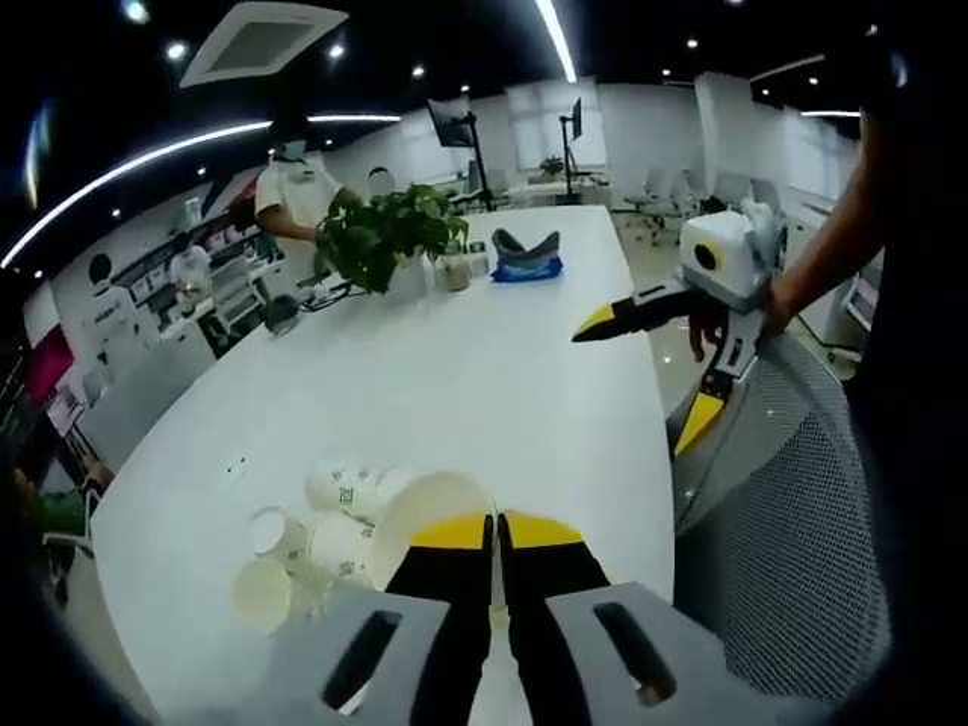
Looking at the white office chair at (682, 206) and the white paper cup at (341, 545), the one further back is the white office chair.
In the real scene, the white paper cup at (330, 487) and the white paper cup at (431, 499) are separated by 19.8 cm, point to point.
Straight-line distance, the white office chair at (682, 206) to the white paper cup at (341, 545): 433.7 cm.
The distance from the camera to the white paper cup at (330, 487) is 27.1 cm.
